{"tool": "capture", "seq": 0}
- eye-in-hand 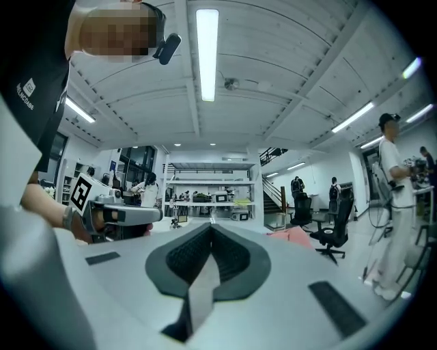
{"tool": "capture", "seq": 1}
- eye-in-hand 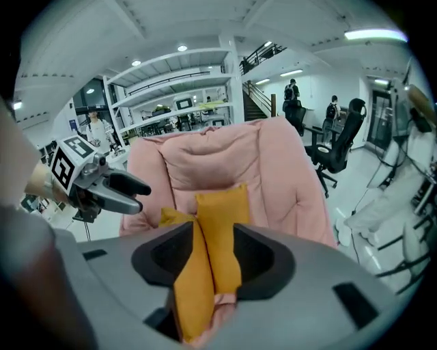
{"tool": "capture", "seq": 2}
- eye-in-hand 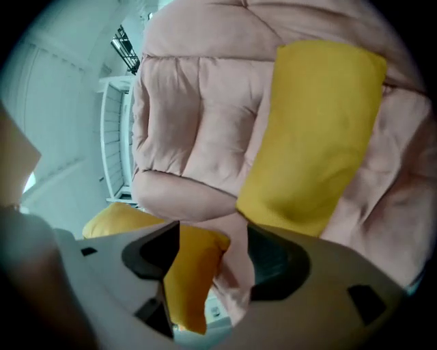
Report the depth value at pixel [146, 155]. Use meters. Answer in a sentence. Pixel [146, 155] appears at a camera distance of 0.28 m.
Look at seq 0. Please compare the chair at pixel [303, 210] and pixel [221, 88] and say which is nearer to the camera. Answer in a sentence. Of the chair at pixel [303, 210] and pixel [221, 88], the shallower in depth is pixel [221, 88].
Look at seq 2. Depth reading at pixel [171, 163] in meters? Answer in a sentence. The distance from the camera to pixel [171, 163] is 0.30 m.
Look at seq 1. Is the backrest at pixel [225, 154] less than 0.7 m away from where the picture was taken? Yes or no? Yes.
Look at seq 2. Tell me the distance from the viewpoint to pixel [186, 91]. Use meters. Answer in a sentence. Seen from the camera, pixel [186, 91] lies at a depth of 0.21 m.
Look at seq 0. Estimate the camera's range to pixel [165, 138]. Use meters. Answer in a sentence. Pixel [165, 138] has a depth from the camera of 2.73 m.
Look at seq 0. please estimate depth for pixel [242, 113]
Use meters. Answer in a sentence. Relative to the camera, pixel [242, 113] sits at a depth of 2.06 m.
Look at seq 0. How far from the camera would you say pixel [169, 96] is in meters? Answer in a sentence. Pixel [169, 96] sits 1.57 m from the camera.
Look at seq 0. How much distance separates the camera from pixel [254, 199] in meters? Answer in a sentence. Seen from the camera, pixel [254, 199] lies at a depth of 2.30 m.
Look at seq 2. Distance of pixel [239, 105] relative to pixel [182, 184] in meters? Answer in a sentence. The distance separating pixel [182, 184] and pixel [239, 105] is roughly 0.27 m.
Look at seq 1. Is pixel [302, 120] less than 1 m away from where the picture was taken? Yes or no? No.
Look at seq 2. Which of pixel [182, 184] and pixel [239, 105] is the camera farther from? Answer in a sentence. Between pixel [182, 184] and pixel [239, 105], the greater distance from the camera belongs to pixel [182, 184].
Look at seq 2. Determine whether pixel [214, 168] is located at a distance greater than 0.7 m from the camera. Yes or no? No.
